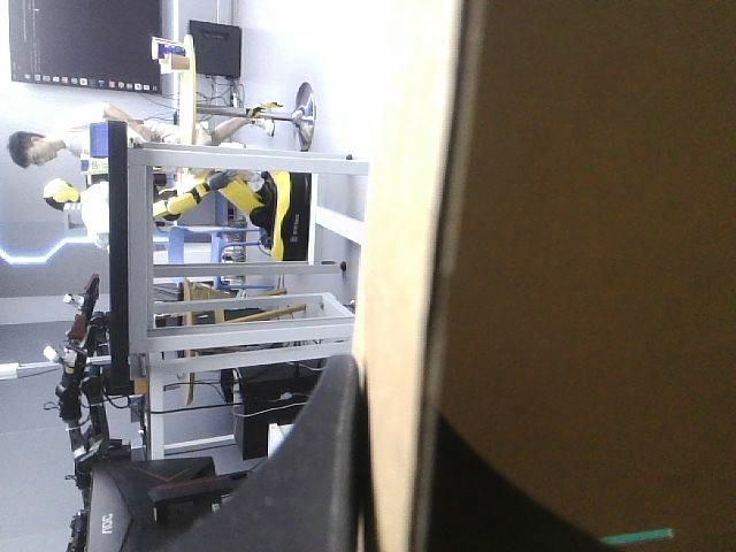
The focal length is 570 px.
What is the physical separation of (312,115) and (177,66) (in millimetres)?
1166

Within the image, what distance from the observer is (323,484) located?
0.236ft

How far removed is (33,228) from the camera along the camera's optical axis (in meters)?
5.035

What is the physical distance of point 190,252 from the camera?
415.5cm

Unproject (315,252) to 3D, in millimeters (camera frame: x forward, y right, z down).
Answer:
(3288, -275, 28)

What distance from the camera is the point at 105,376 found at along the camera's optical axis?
2012mm

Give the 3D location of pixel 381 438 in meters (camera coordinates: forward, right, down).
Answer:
(0.090, 0.003, 0.030)

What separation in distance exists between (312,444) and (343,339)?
2.124m

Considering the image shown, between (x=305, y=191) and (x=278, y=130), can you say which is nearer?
(x=305, y=191)

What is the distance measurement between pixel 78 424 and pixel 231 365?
1.820 feet

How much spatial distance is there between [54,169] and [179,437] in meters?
3.444

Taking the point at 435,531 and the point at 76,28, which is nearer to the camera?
the point at 435,531

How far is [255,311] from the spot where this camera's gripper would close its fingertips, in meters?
3.059

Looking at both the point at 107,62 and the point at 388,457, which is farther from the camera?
the point at 107,62

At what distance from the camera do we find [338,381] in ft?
0.337

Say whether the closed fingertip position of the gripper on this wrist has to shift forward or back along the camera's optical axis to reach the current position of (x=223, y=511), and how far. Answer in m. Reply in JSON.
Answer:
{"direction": "back", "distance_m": 0.054}

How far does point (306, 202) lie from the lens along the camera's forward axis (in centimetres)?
336.8

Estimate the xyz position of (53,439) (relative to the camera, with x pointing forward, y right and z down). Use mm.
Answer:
(3491, -1880, 1170)

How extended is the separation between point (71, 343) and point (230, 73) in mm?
3556

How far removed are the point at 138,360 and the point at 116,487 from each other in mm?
398

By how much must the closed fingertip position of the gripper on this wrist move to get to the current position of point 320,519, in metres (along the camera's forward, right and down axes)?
(-0.056, -0.006, -0.001)

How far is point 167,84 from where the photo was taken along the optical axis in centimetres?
523.3

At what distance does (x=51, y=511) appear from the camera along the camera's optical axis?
9.821 feet

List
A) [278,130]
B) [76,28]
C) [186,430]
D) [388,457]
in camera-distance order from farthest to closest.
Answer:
[76,28], [278,130], [186,430], [388,457]

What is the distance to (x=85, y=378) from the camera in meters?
1.990

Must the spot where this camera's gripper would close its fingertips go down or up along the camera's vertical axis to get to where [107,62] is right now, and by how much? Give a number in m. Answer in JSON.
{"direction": "up", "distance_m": 1.665}

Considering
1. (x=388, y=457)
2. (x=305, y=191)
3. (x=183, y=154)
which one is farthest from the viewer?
(x=305, y=191)
